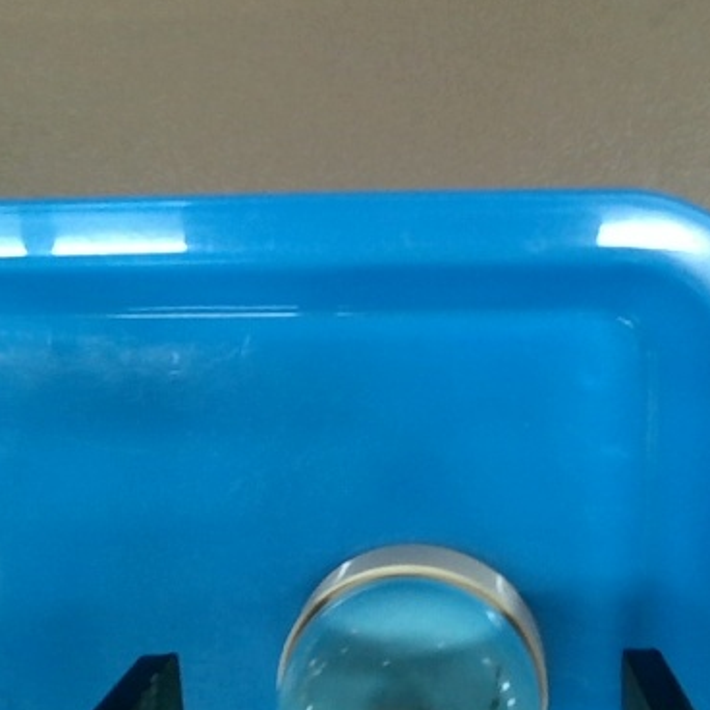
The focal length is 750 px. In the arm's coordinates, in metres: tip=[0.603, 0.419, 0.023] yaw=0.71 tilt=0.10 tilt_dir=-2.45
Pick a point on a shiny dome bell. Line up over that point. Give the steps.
Shiny dome bell: pixel (413, 695)
Going straight down, the gripper lands at: (401, 664)
Gap right in the picture ≈ 0.005 m
Gap up in the picture ≈ 0.001 m
Picture right, in the arm's axes = (cos(yaw), sin(yaw)) = (cos(0.71), sin(0.71)) = (0.758, 0.652)
Picture up, in the arm's axes = (-sin(yaw), cos(yaw)) = (-0.652, 0.758)
Move = gap right × picture right + gap up × picture up = 0.005 × (0.758, 0.652) + 0.001 × (-0.652, 0.758) = (0.003, 0.004) m
New position = tip + move = (0.603, 0.419) + (0.003, 0.004) = (0.606, 0.423) m
Distance to move = √(0.003² + 0.004²) = 0.005 m
Already lined up (within 0.02 m)? 0.005 < 0.02, so yes
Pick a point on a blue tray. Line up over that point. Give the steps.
Blue tray: pixel (213, 409)
Going straight down, the gripper lands at: (401, 664)
Gap right in the picture ≈ -0.048 m
Gap up in the picture ≈ 0.053 m
Picture right, in the arm's axes = (cos(yaw), sin(yaw)) = (cos(0.71), sin(0.71)) = (0.758, 0.652)
Picture up, in the arm's axes = (-sin(yaw), cos(yaw)) = (-0.652, 0.758)
Move = gap right × picture right + gap up × picture up = -0.048 × (0.758, 0.652) + 0.053 × (-0.652, 0.758) = (-0.071, 0.009) m
New position = tip + move = (0.603, 0.419) + (-0.071, 0.009) = (0.532, 0.428) m
Distance to move = √((-0.071)² + 0.009²) = 0.072 m
Already lined up (within 0.02 m)? 0.072 ≥ 0.02, so no
